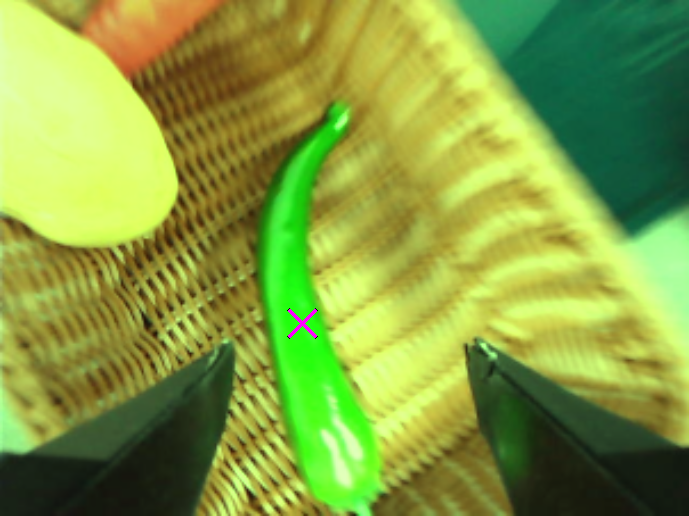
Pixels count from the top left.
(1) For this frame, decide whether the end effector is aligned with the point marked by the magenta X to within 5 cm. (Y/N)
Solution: Y
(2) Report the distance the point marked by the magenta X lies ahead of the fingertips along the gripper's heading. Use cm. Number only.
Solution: 5.4
